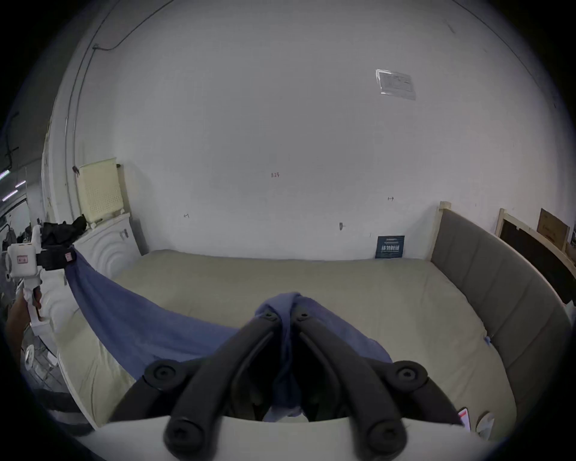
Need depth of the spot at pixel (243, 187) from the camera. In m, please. 0.879m
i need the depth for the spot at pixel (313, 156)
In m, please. 0.773m
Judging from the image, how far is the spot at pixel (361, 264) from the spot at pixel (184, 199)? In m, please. 1.133m
